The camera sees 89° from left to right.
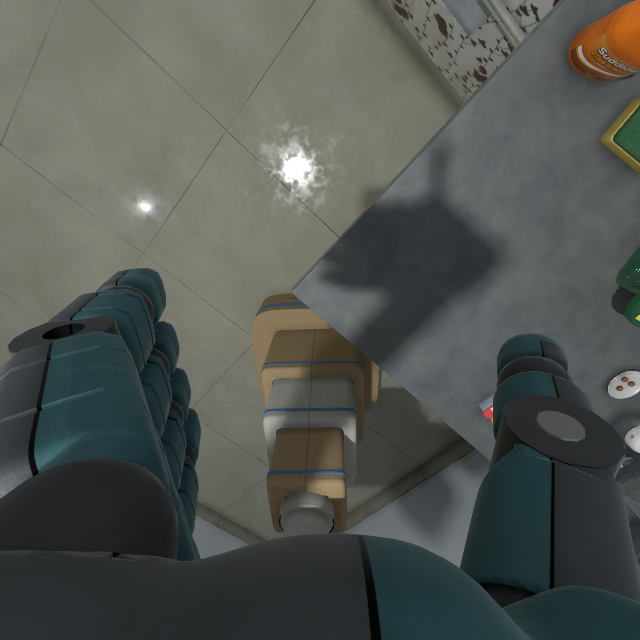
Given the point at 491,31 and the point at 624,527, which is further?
the point at 491,31

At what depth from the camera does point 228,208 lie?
1.275m

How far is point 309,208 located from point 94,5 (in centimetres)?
90.5

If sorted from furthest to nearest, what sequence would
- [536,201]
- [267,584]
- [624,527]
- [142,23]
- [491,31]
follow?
[142,23] → [491,31] → [536,201] → [624,527] → [267,584]

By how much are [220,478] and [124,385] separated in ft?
7.029

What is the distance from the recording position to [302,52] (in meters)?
1.062

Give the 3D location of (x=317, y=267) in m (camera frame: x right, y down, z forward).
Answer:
(-0.004, -0.094, 0.583)

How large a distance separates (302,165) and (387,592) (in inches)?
51.91

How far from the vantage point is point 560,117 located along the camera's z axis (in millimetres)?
476

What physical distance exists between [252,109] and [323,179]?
1.095 feet

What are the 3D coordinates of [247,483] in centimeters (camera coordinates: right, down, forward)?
(-43.0, 96.9, 193.2)

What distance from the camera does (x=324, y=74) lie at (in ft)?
3.558

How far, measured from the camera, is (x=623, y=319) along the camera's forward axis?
606 millimetres

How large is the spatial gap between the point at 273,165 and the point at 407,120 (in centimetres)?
49.7

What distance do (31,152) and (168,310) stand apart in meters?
0.746

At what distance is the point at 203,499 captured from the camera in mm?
2005

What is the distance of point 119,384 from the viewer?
6.6 cm

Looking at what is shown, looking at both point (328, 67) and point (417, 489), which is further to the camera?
point (417, 489)

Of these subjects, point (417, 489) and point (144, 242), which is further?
point (417, 489)

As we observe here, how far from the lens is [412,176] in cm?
51.6

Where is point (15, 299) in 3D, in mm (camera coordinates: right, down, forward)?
(-1375, -93, 1472)

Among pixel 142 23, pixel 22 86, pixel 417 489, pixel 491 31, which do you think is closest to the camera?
pixel 491 31

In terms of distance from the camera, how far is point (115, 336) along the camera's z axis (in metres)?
0.088
